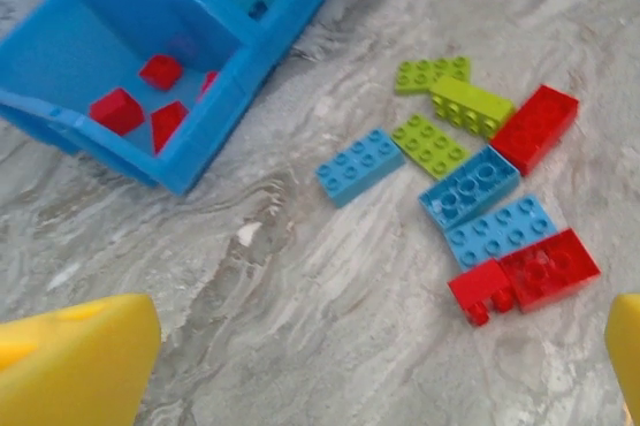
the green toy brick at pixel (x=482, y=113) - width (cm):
3
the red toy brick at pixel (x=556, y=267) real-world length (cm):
5
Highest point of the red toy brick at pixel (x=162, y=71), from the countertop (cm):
3
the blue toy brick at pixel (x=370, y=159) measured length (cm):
6
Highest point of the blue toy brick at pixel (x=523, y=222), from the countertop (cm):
2
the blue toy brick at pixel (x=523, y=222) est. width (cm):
3
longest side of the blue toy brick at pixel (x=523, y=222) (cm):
6
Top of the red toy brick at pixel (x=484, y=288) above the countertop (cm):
3
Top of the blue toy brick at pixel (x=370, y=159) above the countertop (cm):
2
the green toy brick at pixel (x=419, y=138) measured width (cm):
3
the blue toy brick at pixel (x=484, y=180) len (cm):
6
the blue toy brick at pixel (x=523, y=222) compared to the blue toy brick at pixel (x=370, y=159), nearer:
blue toy brick at pixel (x=523, y=222)
